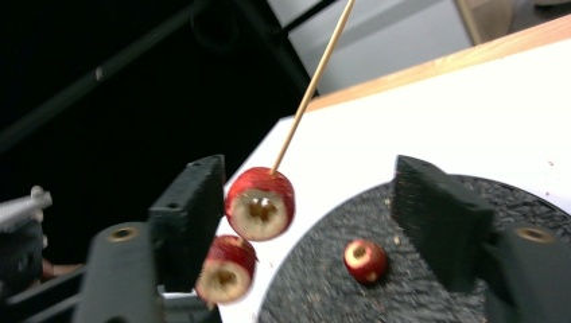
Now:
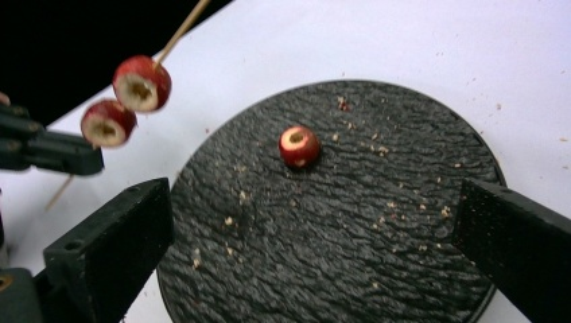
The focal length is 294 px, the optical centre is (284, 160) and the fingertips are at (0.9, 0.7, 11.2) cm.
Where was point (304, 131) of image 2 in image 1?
[364, 243]
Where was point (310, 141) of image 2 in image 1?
[374, 252]
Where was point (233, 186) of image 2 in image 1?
[312, 318]
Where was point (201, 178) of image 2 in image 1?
[278, 317]
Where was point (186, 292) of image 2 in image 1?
out of view
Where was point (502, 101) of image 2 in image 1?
[553, 157]
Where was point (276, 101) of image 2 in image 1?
[328, 220]
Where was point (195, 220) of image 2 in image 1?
out of view
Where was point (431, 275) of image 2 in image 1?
out of view
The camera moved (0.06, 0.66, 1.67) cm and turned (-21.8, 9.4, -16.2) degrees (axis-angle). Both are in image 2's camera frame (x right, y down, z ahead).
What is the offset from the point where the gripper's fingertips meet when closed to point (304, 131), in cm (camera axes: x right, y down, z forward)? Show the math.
Same point in image 1: (364, 243)
Lens distortion: small, but the parallax is too slight for a reliable depth
Estimated depth ≈ 20.9 cm
Right of the camera = (x - centre x) × depth / focal length = (304 - 284) × 20.9 / 294 = 1.4 cm
Down from the camera = (y - centre y) × depth / focal length = (131 - 160) × 20.9 / 294 = -2.1 cm
Offset = (right, down, depth) - fingertips = (1.4, -2.1, 20.9) - (0.9, 0.7, 11.2) = (0.5, -2.8, 9.7) cm
Would closing now pinch that exact spot? no
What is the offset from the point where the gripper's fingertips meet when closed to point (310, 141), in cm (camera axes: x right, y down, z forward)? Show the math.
Same point in image 1: (374, 252)
Lens distortion: small
With the camera's turn undone = (374, 252) rotated by (21.8, -9.4, 16.2) degrees = (309, 150)
Disparity in y = 150 - 141 = 9 px, too small to triangulate
Estimated depth ≈ 20.3 cm
Right of the camera = (x - centre x) × depth / focal length = (310 - 284) × 20.3 / 294 = 1.8 cm
Down from the camera = (y - centre y) × depth / focal length = (141 - 160) × 20.3 / 294 = -1.3 cm
Offset = (right, down, depth) - fingertips = (1.8, -1.3, 20.3) - (0.9, 0.7, 11.2) = (0.9, -2.0, 9.1) cm
Would closing now pinch that exact spot? no
